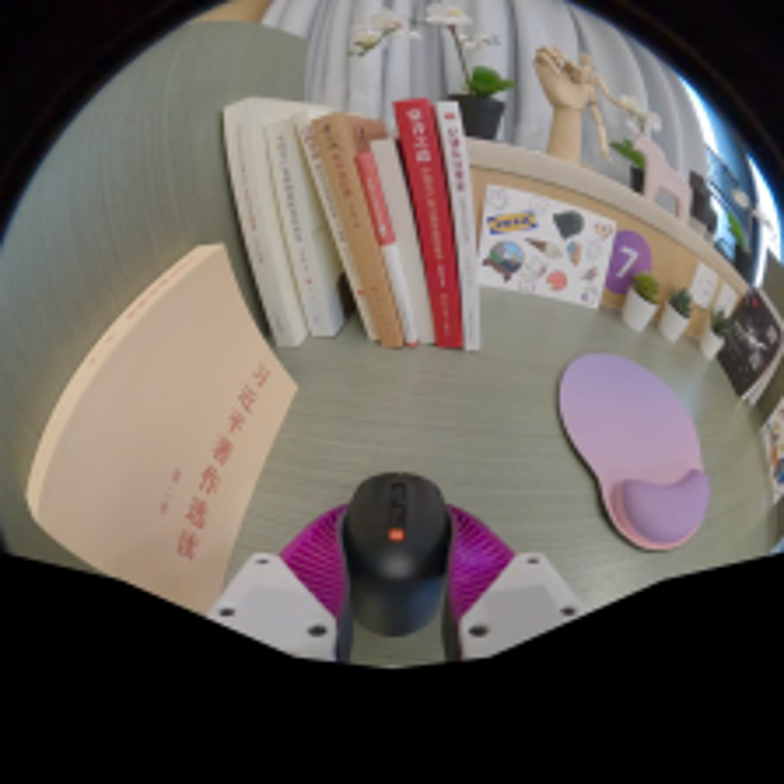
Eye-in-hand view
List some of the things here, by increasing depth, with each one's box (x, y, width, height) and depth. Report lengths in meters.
1. red book: [392, 98, 70, 248], 0.166 m
2. white book: [434, 102, 46, 248], 0.167 m
3. brown book: [312, 112, 90, 234], 0.168 m
4. white book: [371, 136, 63, 207], 0.182 m
5. white book: [224, 98, 84, 248], 0.218 m
6. white book: [266, 116, 80, 220], 0.253 m
7. small potted plant: [623, 273, 35, 59], 0.334 m
8. sticker sheet: [480, 186, 136, 122], 0.363 m

